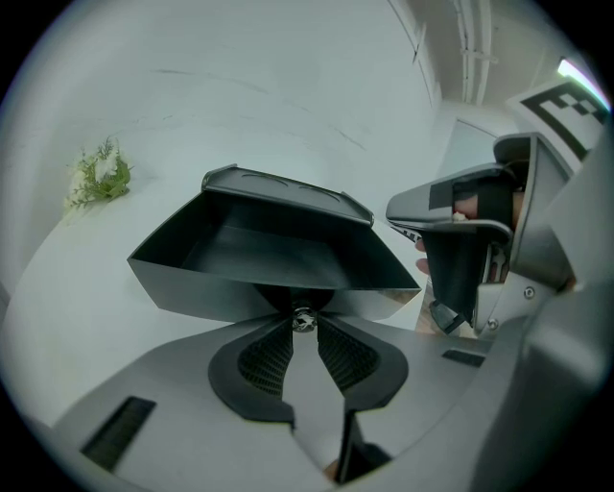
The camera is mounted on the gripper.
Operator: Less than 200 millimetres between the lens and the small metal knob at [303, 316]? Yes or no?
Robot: yes
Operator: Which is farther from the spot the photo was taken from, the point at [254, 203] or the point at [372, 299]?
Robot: the point at [254, 203]
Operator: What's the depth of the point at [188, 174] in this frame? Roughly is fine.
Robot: 325 millimetres
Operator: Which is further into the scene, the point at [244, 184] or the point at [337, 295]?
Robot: the point at [244, 184]
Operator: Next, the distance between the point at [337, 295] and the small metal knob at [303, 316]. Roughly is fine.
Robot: 31 millimetres
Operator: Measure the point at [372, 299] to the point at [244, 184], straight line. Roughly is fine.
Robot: 203 millimetres
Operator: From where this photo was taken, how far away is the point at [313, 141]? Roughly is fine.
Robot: 525 millimetres
